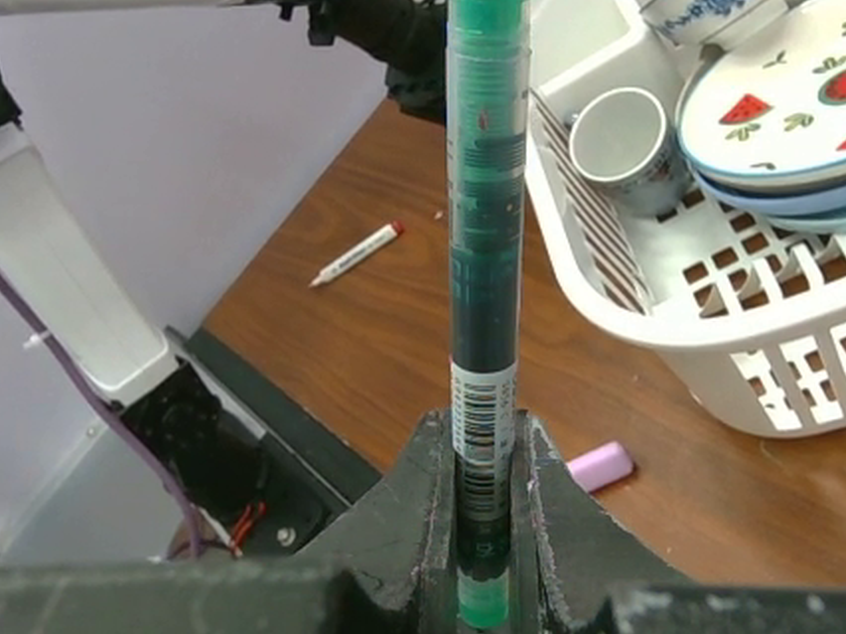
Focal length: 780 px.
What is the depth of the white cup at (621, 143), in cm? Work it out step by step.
Actual size ≈ 9.1 cm
Edges: (602, 96), (651, 215)
Apparent size = √((651 − 602)² + (215 − 96)²) = 129 px
Distance = focal length × actual size / apparent size = 780 × 9.1 / 129 = 55.0 cm
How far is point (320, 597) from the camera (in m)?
0.036
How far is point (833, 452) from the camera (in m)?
0.435
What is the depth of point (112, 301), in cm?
52.6
